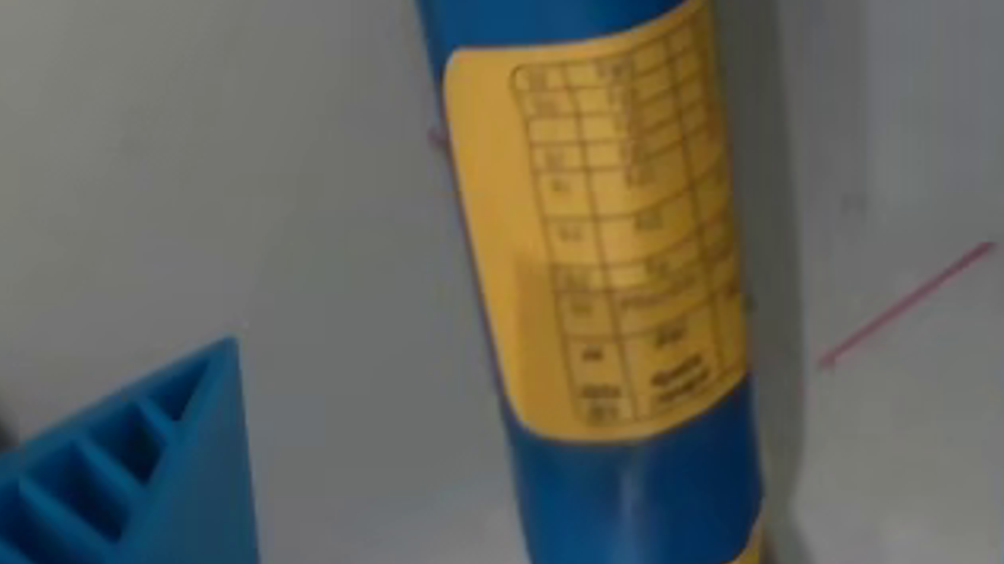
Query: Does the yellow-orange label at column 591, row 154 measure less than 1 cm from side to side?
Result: nope
